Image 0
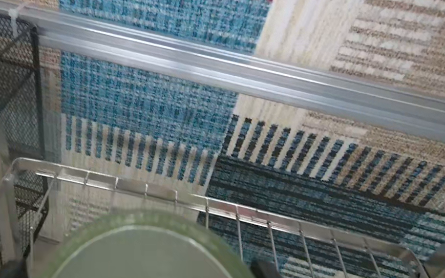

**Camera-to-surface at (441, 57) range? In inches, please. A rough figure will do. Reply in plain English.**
About 14 inches.

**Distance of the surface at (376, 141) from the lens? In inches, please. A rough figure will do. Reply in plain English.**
Estimated at 17 inches.

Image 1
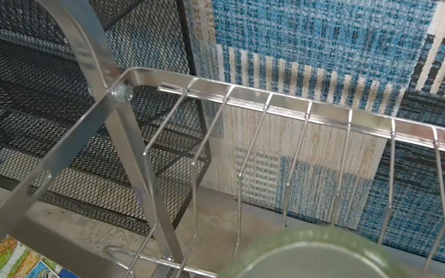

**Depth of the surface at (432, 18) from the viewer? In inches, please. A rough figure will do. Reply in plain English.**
Roughly 10 inches.

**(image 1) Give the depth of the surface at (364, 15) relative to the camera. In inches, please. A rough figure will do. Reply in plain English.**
The depth is 11 inches.

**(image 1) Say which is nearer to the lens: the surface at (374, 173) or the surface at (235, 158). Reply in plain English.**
That would be the surface at (374, 173).

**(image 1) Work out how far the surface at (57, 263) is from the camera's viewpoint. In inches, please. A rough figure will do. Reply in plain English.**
Estimated at 18 inches.

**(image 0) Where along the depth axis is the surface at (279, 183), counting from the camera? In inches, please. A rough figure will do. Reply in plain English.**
Roughly 18 inches.

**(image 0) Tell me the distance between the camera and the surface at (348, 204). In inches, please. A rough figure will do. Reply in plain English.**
I'd say 19 inches.

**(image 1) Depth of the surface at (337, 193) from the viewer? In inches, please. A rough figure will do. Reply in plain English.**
Close to 16 inches.

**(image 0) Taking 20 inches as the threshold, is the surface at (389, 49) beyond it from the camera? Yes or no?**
no

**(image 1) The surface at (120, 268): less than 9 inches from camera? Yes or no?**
no

